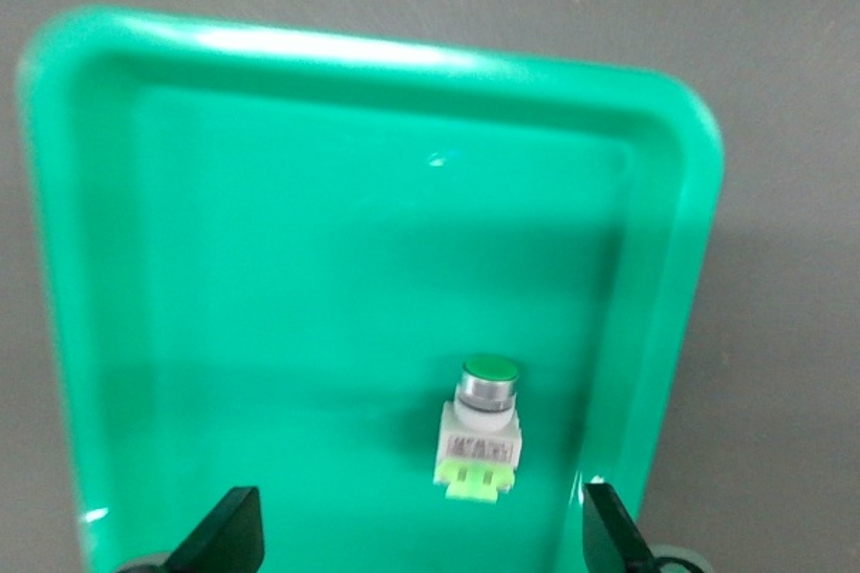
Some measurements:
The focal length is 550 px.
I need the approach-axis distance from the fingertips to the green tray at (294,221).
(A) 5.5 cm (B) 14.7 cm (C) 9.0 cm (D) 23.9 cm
(C)
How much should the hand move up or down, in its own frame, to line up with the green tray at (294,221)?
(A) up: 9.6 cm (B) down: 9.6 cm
(A)
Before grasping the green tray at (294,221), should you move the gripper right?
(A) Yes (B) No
(B)
